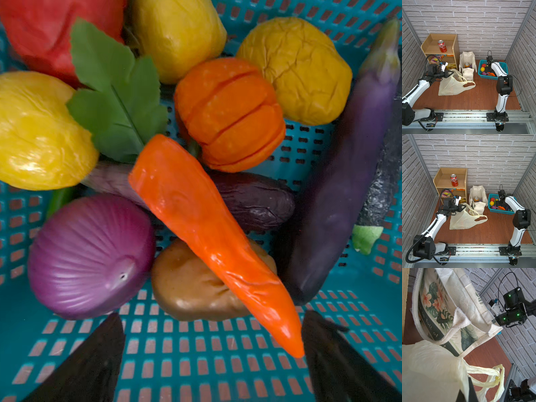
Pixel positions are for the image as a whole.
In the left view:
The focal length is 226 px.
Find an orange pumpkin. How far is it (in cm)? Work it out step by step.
Position in the image: (227, 114)
Edge pixels: (189, 136), (274, 88)
Size in pixels = sqrt((274 - 189)**2 + (136 - 88)**2) = 98 px
Real size ~ 5.6 cm
Distance = focal length * real size / size in pixels = 226 * 5.6 / 98 = 12.9 cm
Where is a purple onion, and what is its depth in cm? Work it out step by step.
Position in the image: (88, 257)
Edge pixels: (46, 222), (138, 290)
Size in pixels = sqrt((138 - 46)**2 + (290 - 222)**2) = 114 px
Real size ~ 6.6 cm
Distance = focal length * real size / size in pixels = 226 * 6.6 / 114 = 13.1 cm
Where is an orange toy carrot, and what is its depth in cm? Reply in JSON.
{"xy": [200, 223], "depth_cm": 11.3}
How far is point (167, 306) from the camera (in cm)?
14.2
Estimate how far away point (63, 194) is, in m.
0.158
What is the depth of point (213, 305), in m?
0.141
